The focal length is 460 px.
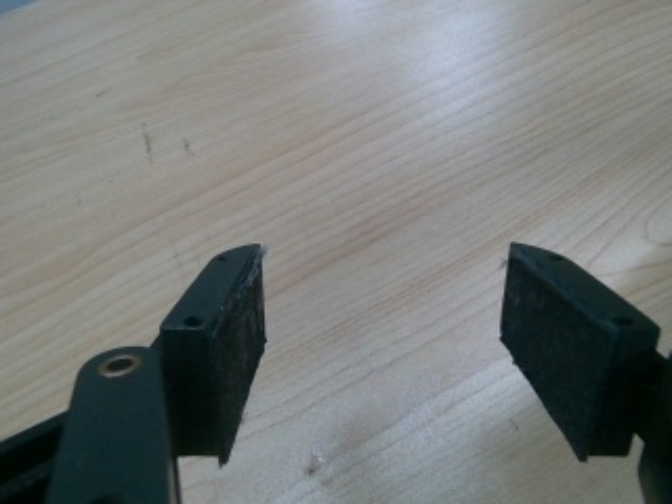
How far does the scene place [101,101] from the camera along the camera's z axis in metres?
0.29

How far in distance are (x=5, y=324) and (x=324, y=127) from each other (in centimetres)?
17.3

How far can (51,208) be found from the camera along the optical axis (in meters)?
0.24

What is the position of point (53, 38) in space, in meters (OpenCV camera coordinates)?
(-0.223, -0.169, 0.355)

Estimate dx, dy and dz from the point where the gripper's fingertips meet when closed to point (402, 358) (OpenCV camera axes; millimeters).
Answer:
(12, 30, 44)

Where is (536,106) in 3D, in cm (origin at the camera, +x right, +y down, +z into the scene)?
(9.5, -6.9, 21.3)

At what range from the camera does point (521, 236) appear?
0.17 m

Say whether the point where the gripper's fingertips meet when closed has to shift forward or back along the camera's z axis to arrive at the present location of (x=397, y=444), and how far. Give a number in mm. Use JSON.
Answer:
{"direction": "forward", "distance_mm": 28}

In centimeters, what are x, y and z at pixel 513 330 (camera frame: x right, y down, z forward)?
(4.0, 1.8, 10.3)

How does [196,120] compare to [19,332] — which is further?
[196,120]

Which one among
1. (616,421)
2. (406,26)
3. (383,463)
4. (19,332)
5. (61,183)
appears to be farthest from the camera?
(406,26)

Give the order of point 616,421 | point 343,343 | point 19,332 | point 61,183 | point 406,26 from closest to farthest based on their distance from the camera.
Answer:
point 616,421
point 343,343
point 19,332
point 61,183
point 406,26

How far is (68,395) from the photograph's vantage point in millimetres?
171

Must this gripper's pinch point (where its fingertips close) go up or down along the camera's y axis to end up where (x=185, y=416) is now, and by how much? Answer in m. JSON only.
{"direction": "down", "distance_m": 0.021}

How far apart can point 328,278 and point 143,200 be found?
0.363ft

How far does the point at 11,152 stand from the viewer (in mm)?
274

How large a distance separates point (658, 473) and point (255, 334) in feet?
0.24

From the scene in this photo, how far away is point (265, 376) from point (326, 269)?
4.8 centimetres

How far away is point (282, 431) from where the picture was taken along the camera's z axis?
0.490ft

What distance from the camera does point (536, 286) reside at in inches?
3.53

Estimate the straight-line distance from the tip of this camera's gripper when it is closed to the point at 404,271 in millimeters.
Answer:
65

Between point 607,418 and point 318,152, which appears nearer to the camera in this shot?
point 607,418

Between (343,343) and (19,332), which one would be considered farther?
(19,332)

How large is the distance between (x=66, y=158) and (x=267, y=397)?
0.647ft

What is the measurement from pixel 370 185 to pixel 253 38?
16.1 centimetres

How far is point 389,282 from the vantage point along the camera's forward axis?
0.571 ft

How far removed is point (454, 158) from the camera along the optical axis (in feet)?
0.67
